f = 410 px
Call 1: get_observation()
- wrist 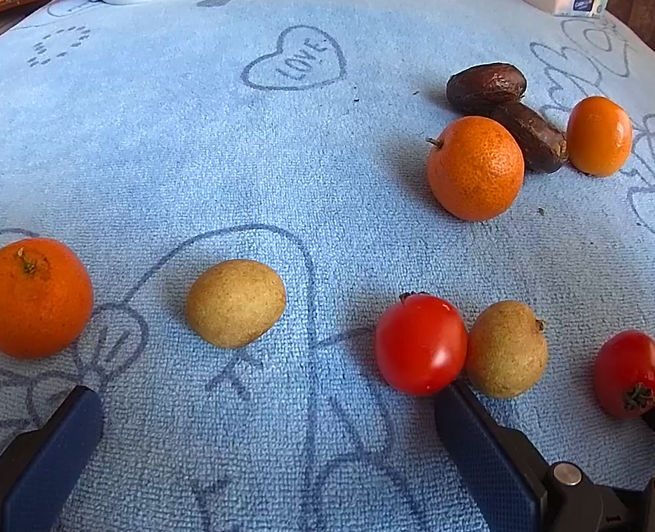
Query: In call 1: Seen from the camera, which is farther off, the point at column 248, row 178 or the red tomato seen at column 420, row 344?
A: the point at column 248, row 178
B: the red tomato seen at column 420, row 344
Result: A
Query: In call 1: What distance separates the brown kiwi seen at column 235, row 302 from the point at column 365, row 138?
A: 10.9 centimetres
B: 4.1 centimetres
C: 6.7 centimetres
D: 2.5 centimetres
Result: A
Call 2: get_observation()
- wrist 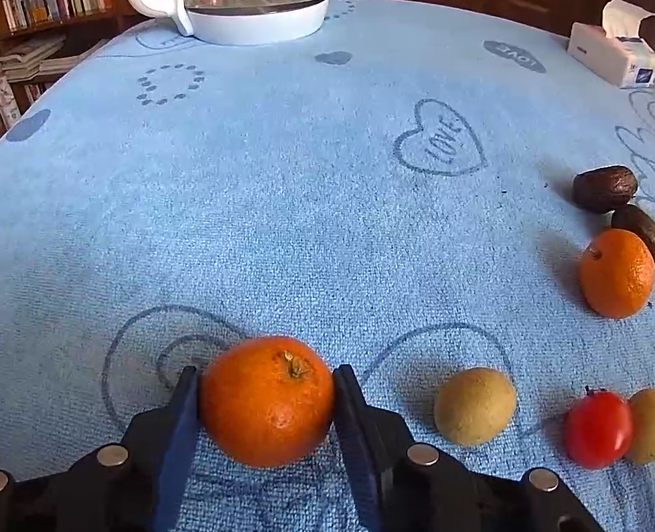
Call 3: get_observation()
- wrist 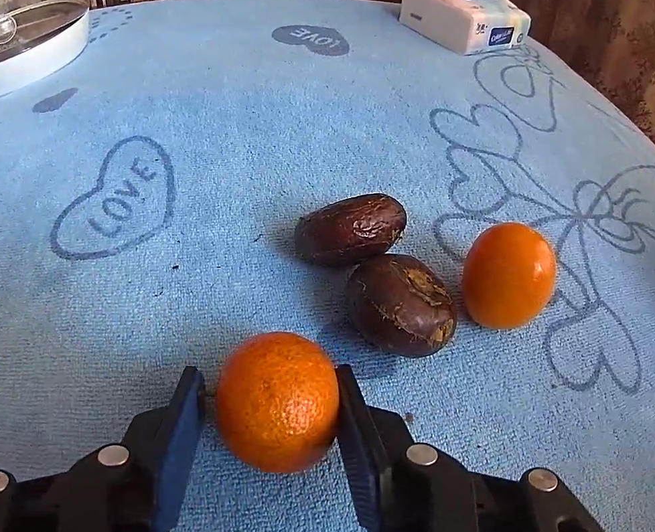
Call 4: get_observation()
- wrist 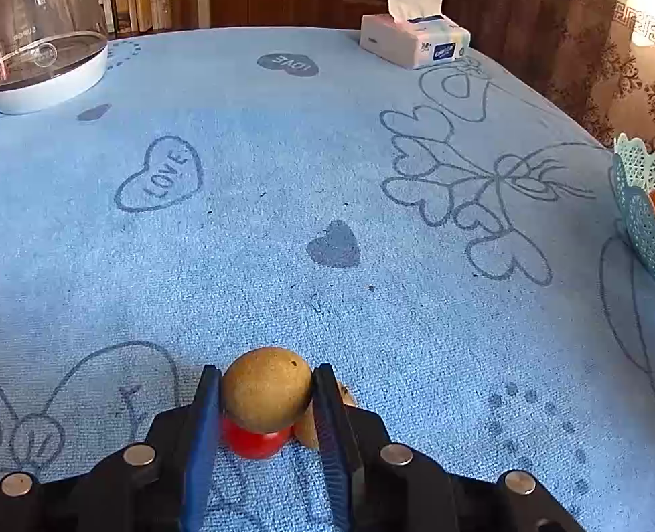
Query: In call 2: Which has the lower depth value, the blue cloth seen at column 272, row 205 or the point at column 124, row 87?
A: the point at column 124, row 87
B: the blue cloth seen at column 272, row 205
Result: B
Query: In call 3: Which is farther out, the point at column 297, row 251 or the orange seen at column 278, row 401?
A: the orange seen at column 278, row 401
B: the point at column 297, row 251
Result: B
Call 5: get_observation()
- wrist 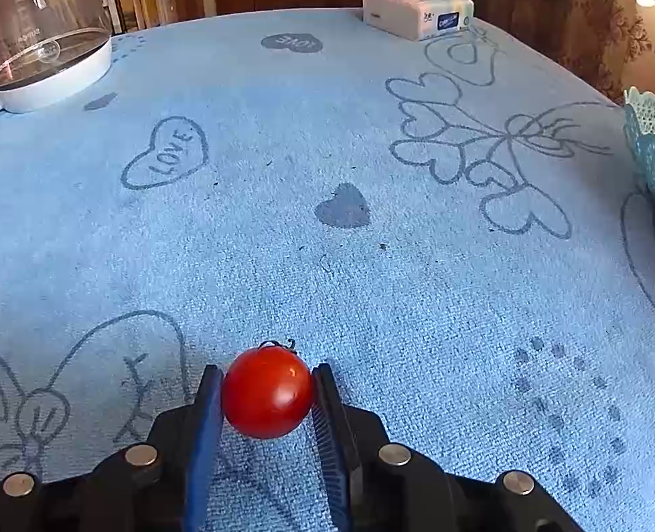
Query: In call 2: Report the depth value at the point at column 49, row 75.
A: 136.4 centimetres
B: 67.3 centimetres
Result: A
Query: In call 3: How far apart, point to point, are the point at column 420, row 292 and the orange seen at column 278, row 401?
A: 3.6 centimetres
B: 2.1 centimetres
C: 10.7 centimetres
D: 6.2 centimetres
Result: D
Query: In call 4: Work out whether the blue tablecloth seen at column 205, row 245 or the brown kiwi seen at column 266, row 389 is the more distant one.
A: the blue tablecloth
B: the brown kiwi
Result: A
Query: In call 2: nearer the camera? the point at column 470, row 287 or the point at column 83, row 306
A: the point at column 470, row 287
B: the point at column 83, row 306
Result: B
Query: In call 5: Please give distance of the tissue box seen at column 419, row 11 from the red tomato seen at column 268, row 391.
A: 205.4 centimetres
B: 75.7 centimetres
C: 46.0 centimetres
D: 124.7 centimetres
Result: C
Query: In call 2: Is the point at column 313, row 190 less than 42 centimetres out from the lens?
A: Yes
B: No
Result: A
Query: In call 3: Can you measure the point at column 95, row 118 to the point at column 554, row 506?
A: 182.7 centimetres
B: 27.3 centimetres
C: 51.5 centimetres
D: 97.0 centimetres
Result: B
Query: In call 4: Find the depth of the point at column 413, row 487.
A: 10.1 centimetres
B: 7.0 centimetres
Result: B
